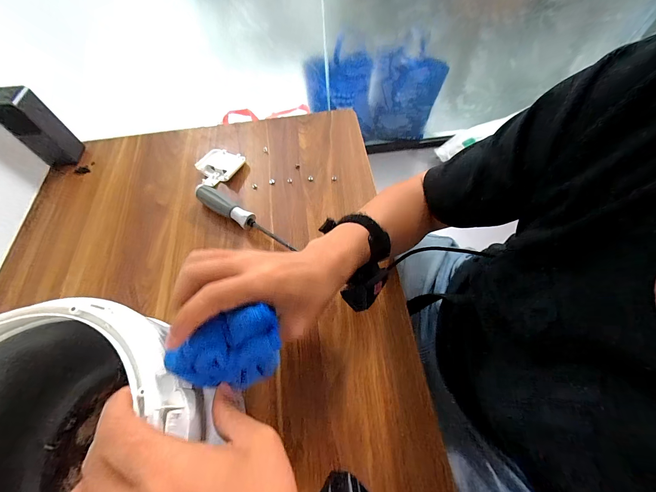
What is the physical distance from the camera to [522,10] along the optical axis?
3.573ft

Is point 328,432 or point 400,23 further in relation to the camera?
point 400,23

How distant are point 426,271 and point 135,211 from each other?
1.736 feet

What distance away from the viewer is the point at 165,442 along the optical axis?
0.144 meters

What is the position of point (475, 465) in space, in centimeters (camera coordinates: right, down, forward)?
(20.7, 30.8, 41.1)

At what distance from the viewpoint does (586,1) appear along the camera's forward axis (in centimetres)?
109.5

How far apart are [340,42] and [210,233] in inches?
37.85

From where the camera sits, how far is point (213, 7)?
126.2 centimetres

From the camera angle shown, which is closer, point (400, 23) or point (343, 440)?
point (343, 440)

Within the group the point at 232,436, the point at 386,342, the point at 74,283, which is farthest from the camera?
the point at 74,283

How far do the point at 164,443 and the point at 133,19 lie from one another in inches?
66.54

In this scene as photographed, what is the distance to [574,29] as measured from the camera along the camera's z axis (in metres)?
1.175

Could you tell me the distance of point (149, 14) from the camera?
1256mm

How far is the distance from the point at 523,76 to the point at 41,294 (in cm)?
175.2

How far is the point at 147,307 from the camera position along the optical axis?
407mm

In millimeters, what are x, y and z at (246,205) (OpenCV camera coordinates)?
(-133, -66, 482)

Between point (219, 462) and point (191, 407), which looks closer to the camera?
point (219, 462)

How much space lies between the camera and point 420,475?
301 mm

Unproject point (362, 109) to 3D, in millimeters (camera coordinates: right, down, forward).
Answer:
(158, -622, 1335)

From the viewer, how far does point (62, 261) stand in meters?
0.461

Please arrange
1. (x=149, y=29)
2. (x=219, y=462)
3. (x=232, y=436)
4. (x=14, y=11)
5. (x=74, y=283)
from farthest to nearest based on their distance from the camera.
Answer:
(x=149, y=29)
(x=14, y=11)
(x=74, y=283)
(x=232, y=436)
(x=219, y=462)

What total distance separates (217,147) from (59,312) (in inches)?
16.86

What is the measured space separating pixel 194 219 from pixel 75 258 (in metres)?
0.193
